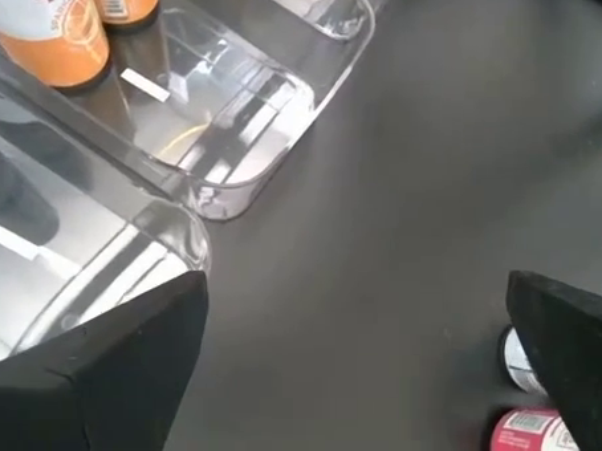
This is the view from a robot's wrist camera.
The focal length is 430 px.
Compute the x-y correction (gripper frame, no approach) needed to point the gripper at the orange can at column 36, row 7. -> left by 6.8 inches, up by 3.4 inches
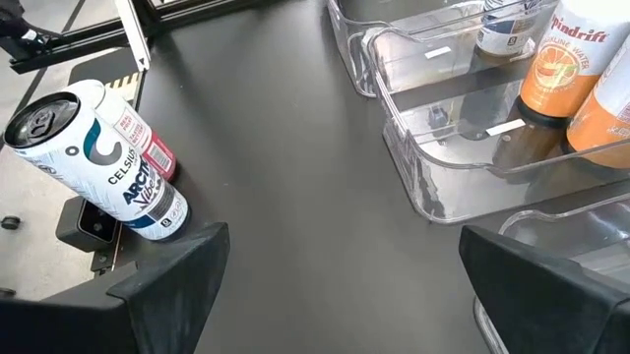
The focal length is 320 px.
Compute the x-y correction (gripper frame, no approach) needed to point the gripper at the white can at column 60, row 137. -> left by 7.4 inches, up by 0.3 inches
